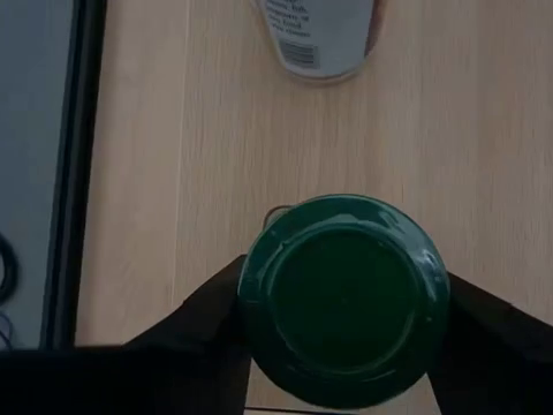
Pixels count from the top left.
Looking at pixel column 500, row 66 and pixel column 433, row 295, what sits nearer the lens is pixel column 433, row 295.
The offset in depth of pixel column 254, row 185 relative to the green-lidded jar seen at column 341, row 296 is 0.121 m.
The camera is separated from pixel column 339, row 344 by 0.071 m.
Of pixel column 251, row 353 and pixel column 462, row 58, the one nearer the lens is pixel column 251, row 353.
Measured point to point, the green-lidded jar seen at column 341, row 296 and pixel column 433, row 295 are 0.019 m apart.
Between pixel column 500, row 66 and pixel column 339, row 344, the distance is 0.174 m.
